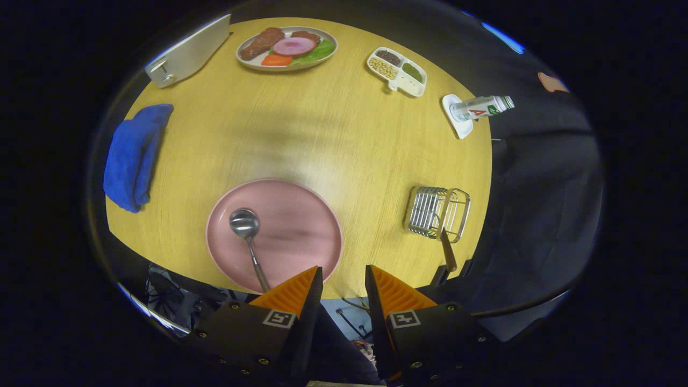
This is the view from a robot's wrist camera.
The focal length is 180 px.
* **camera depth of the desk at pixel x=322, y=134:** 27.3 centimeters
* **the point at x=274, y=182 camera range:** 22.9 centimeters
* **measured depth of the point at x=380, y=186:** 32.0 centimeters
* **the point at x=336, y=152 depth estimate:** 28.4 centimeters
